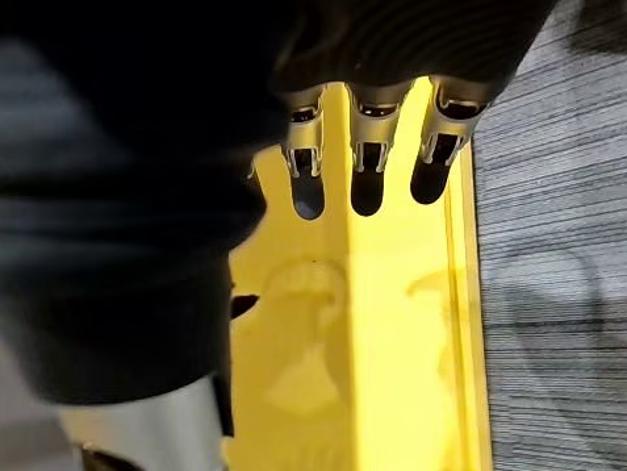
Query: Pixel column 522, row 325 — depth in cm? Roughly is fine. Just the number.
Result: 54
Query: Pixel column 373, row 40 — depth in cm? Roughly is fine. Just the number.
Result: 6
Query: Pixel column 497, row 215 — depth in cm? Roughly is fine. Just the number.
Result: 58
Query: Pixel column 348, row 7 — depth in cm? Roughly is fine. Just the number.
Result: 6
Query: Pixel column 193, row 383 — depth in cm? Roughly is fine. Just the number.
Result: 7
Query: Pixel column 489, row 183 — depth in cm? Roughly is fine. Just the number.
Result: 59
